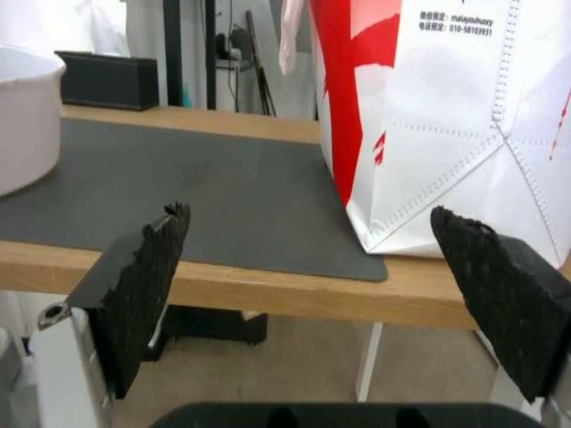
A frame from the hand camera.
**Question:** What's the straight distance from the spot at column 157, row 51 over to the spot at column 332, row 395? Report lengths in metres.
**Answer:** about 1.157 m

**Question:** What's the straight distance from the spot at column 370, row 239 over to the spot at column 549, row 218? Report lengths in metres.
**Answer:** about 0.167 m

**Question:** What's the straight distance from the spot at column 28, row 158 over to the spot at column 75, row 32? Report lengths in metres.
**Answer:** about 0.622 m

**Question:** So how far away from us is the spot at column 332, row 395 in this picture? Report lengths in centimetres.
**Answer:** about 112.8 cm

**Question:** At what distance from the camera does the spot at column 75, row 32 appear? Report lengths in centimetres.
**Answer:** about 80.3 cm

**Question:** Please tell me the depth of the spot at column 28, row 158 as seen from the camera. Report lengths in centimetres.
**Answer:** about 35.5 cm

